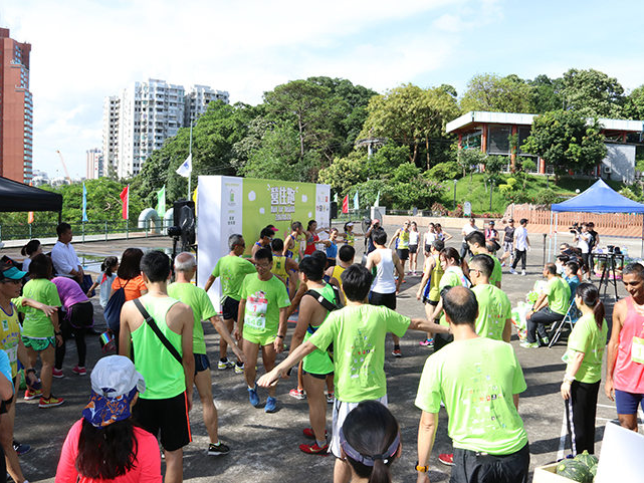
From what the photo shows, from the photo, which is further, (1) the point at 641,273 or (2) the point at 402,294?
(2) the point at 402,294

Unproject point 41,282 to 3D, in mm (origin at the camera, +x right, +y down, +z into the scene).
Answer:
(-2966, 435, 5347)

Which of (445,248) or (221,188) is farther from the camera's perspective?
(221,188)

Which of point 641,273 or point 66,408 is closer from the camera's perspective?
point 641,273

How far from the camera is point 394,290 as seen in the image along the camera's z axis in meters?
7.28

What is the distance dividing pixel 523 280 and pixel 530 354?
751cm

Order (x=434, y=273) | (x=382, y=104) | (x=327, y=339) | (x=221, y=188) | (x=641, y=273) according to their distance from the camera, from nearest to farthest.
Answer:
(x=327, y=339) < (x=641, y=273) < (x=434, y=273) < (x=221, y=188) < (x=382, y=104)

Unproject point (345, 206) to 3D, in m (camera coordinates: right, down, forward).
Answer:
(1.43, -2.17, 31.30)

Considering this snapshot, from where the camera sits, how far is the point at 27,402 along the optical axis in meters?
5.58

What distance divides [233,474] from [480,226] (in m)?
39.9

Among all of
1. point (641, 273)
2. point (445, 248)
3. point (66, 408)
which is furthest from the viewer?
point (445, 248)

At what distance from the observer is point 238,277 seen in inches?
261

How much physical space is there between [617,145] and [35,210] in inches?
2266

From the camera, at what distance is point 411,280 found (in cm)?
1475

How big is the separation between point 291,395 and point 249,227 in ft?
17.7

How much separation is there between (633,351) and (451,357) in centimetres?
220

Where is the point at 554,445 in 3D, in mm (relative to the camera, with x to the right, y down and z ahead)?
(2161, 1899, 4728)

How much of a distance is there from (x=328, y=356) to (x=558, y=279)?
530 centimetres

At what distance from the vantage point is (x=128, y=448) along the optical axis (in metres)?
1.95

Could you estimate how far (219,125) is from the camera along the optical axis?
192ft

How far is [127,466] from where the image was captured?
6.43 feet

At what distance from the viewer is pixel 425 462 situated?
263cm

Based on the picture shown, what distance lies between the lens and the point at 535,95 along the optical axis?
215ft
